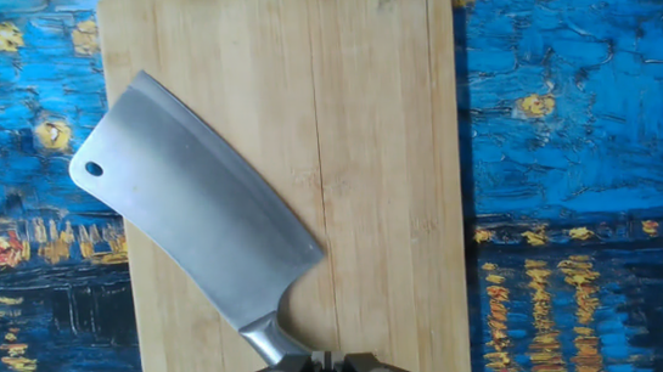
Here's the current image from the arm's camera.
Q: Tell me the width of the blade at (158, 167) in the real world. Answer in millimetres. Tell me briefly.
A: Width-wise, the blade at (158, 167) comes in at 83 mm.
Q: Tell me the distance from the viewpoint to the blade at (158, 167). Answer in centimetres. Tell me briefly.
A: Along the camera's viewing axis, the blade at (158, 167) is 37.1 cm out.
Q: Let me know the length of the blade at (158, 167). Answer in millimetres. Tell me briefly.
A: Measured end to end, the blade at (158, 167) is approximately 165 mm.
